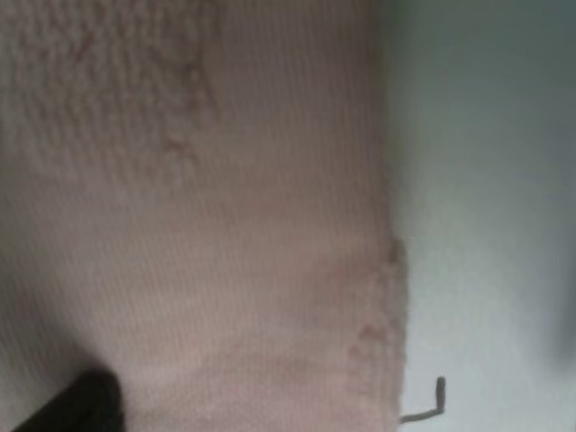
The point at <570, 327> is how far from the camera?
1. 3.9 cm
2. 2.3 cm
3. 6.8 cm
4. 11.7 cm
4
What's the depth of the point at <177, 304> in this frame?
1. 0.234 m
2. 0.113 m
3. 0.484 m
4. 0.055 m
2
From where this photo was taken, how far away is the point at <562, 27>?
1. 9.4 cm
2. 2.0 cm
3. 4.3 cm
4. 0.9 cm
1
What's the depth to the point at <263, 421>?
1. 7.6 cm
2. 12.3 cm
2
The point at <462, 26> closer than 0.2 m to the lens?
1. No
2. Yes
2
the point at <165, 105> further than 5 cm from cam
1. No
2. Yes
2
